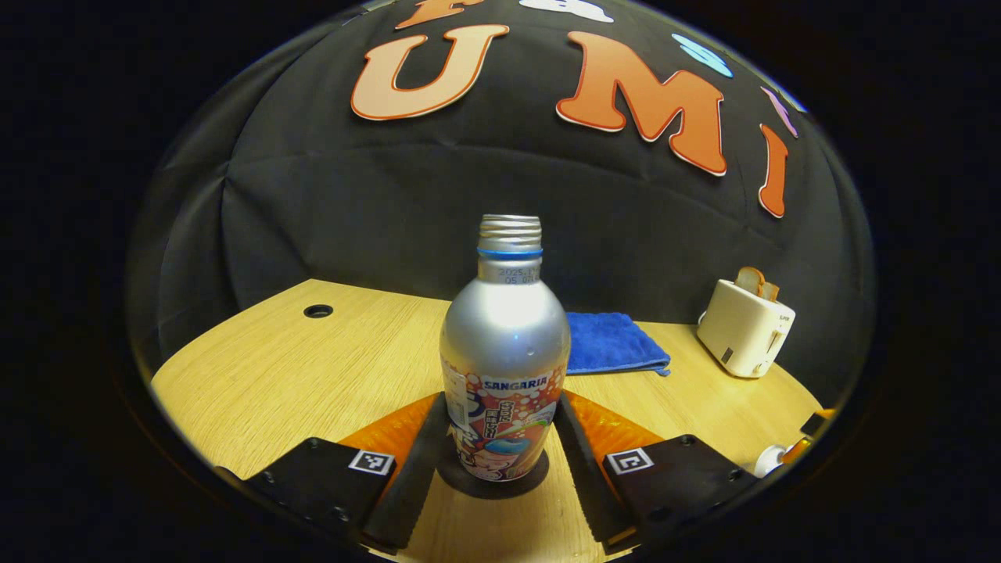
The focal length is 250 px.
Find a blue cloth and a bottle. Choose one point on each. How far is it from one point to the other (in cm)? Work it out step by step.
Blue cloth: pixel (613, 346), depth: about 34.5 cm
Bottle: pixel (505, 329), depth: about 9.1 cm
Offset across the image: about 19.4 cm
Depth offset = 34.5 - 9.1 = 25.4 cm
Total distance = sqrt(offset across the image^2 + depth offset^2) = sqrt(19.4^2 + 25.4^2) = 32.0 cm
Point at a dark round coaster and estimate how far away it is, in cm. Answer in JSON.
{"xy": [453, 470], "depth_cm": 13.6}
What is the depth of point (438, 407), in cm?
11.7
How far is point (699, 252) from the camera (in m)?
0.389
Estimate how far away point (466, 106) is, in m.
0.308
